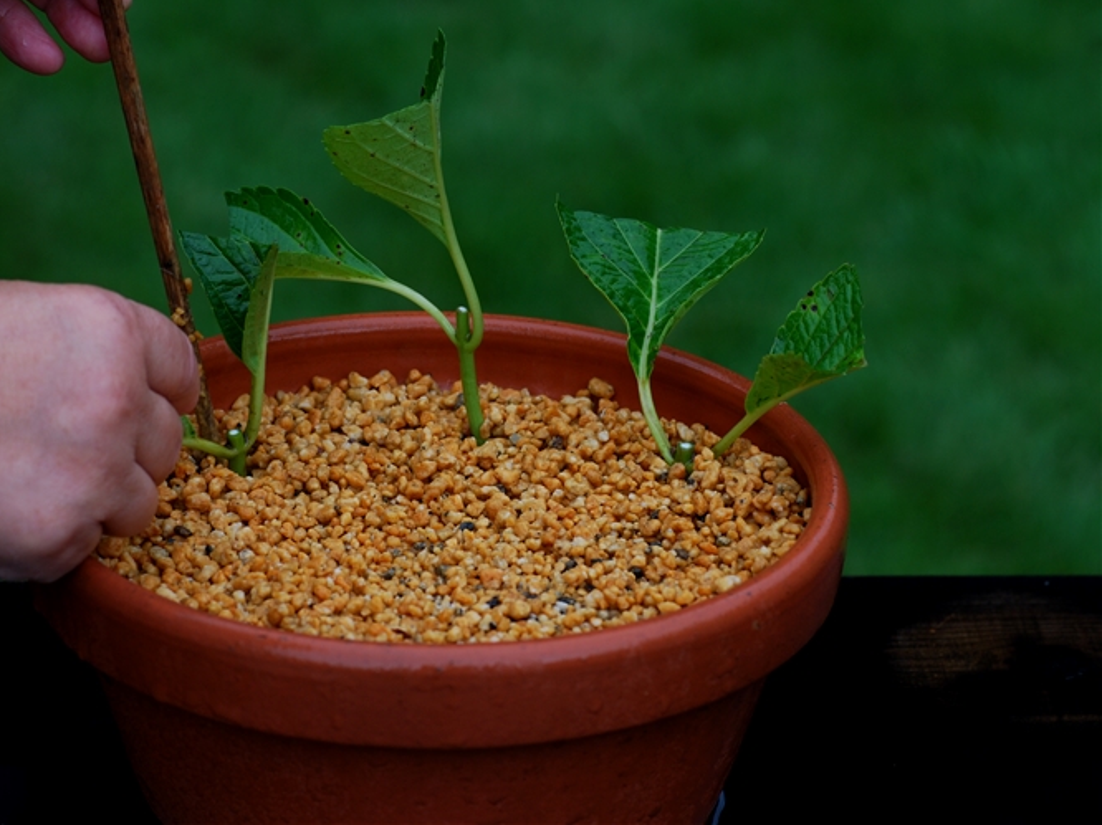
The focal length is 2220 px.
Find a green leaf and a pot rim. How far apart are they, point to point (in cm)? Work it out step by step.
Green leaf: pixel (401, 152), depth ≈ 76.0 cm
Pot rim: pixel (457, 670), depth ≈ 62.4 cm
Offset across the image ≈ 16.1 cm
Depth offset = 76.0 - 62.4 = 13.6 cm
Total distance = sqrt(offset across the image^2 + depth offset^2) = sqrt(16.1^2 + 13.6^2) = 21.1 cm
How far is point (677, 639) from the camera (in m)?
0.640
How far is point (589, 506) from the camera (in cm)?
75.3
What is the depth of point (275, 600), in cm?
69.3
